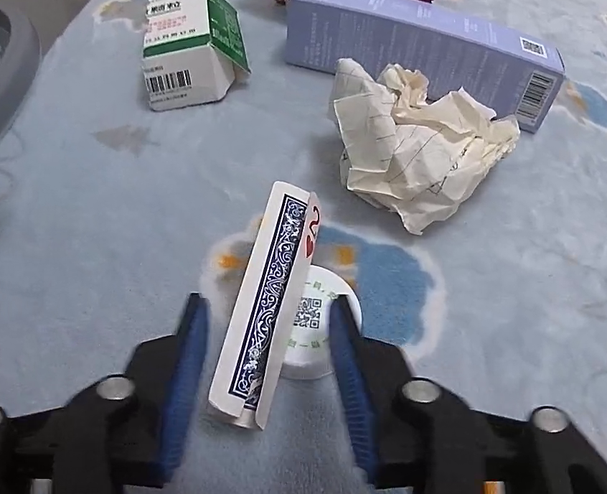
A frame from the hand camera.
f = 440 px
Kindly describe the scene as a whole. A bent playing card with a blue patterned back rests against a round white object bearing a QR code, between two dark gripper fingers. Behind them lie a crumpled piece of off-white paper, a green and white box, and a long purple box. All of these items are on a light blue fabric with a printed pattern.
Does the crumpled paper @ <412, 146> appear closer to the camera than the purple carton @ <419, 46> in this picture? yes
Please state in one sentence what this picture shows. The picture shows a robotic gripper above a blue patterned fabric surface on which several small household items are lying.
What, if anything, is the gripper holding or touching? The gripper does not appear to be holding anything, as its fingers are open on either side of the items.
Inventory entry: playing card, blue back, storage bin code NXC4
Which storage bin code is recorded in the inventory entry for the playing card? NXC4
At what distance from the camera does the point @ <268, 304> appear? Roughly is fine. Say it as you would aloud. thirteen centimetres
